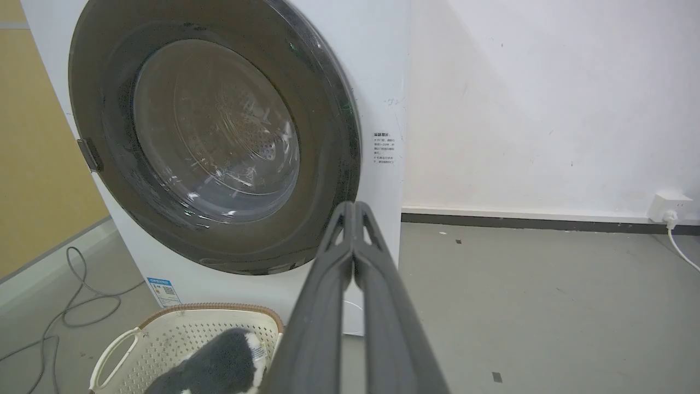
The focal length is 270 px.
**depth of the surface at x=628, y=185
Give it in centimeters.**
83.3 cm

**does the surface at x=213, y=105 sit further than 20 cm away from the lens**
yes

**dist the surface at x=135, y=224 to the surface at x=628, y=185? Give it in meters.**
1.397 m

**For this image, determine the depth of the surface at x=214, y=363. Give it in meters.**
0.459 m

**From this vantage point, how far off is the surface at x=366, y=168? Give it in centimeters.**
40.8 cm

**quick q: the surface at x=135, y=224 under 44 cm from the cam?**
no

